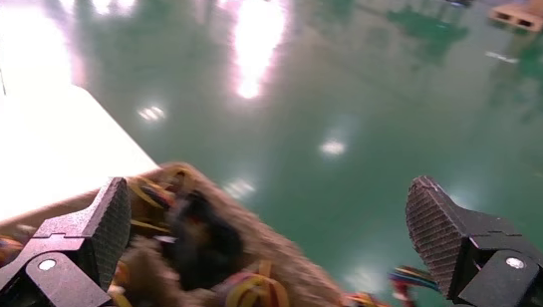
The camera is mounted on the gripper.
Q: What's the camera's distance to the spot at pixel (62, 295)? Roughly is fine.
A: 9 cm
Q: Can you see whether the spot at pixel (437, 239) or the spot at pixel (261, 242) is farther from the camera?
A: The spot at pixel (261, 242)
Q: the depth at the spot at pixel (142, 193)? Roughly is fine.
A: 45 cm
Q: In terms of distance to the camera, which is greater: the spot at pixel (104, 246) or the spot at pixel (211, 194)?
A: The spot at pixel (211, 194)
